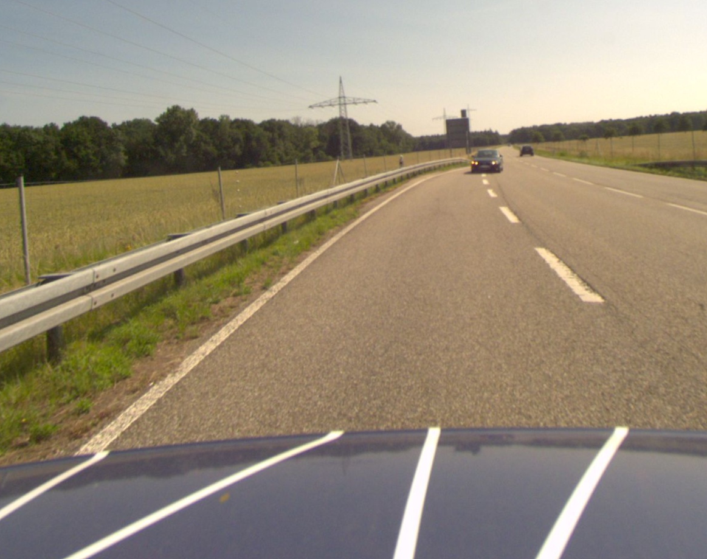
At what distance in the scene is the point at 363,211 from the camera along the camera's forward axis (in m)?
15.3

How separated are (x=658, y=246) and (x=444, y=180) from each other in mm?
17891

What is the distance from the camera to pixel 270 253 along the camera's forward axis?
30.9 feet

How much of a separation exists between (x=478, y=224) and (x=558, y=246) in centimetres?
295

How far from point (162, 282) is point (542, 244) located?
20.0ft

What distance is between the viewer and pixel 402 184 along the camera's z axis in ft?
79.1

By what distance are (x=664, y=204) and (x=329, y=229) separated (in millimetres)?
8862

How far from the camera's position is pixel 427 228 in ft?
38.1

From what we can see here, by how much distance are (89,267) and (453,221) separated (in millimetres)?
10424

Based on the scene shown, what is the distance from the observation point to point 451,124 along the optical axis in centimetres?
5885

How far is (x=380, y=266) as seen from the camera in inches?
321

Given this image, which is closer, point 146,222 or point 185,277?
point 185,277

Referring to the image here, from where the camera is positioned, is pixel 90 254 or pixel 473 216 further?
pixel 90 254

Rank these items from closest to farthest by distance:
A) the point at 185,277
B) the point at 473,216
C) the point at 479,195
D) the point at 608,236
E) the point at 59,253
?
1. the point at 185,277
2. the point at 608,236
3. the point at 473,216
4. the point at 59,253
5. the point at 479,195

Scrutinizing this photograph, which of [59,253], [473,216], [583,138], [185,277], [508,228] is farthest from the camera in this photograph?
[583,138]

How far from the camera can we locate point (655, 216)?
1172cm

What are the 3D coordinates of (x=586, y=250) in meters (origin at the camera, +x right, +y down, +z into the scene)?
(3.71, -0.39, 8.45)

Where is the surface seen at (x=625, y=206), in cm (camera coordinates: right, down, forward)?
(702, -173, 1335)

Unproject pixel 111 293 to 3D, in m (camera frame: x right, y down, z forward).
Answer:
(-1.84, 0.07, 4.79)

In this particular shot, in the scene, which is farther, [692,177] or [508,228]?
[692,177]

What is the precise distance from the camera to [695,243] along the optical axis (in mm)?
8499

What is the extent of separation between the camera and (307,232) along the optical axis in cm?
1131

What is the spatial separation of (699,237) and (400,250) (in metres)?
5.25
